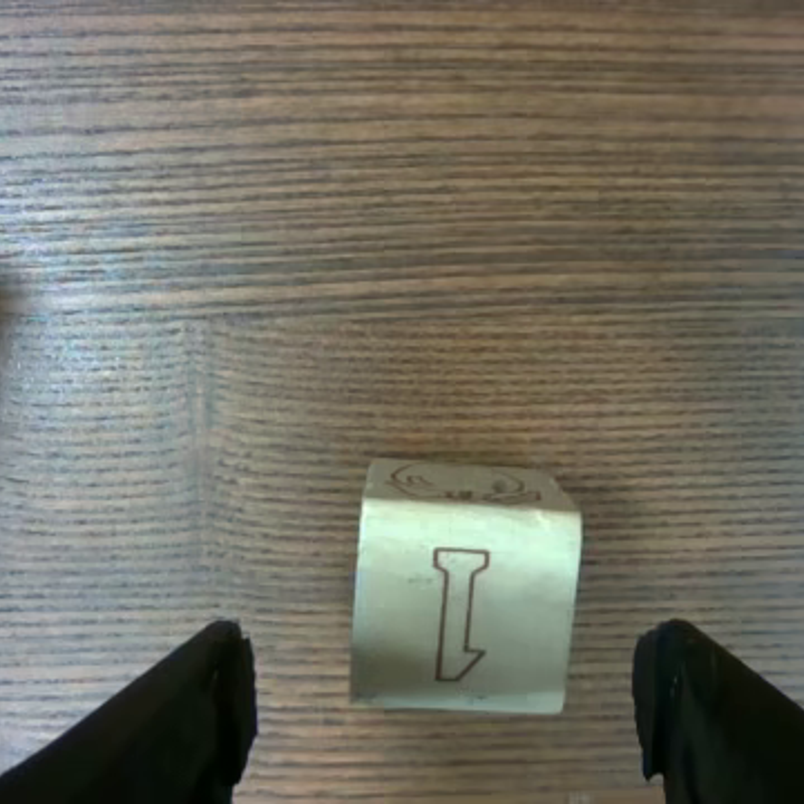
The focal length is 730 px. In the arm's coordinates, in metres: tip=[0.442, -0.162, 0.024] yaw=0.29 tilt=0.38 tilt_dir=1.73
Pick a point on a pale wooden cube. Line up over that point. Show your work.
Pale wooden cube: at (467, 557)
Going straight down, the gripper lands at: (448, 649)
Offset right in the image ~ 0.003 m
Offset up in the image ~ 0.013 m
Image right, in the arm's axes = (cos(yaw), sin(yaw)) = (cos(0.29), sin(0.29)) = (0.958, 0.286)
Image up, in the arm's axes = (-sin(yaw), cos(yaw)) = (-0.286, 0.958)
Move = offset right * image right + offset up * image up = 0.003 * (0.958, 0.286) + 0.013 * (-0.286, 0.958) = (-0.001, 0.013) m
Target = tip + move = (0.442, -0.162) + (-0.001, 0.013) = (0.441, -0.149) m
Length of the move = sqrt((-0.001)**2 + 0.013**2) = 0.013 m
Lined up before moving (within 0.02 m)? 0.013 < 0.02, so yes
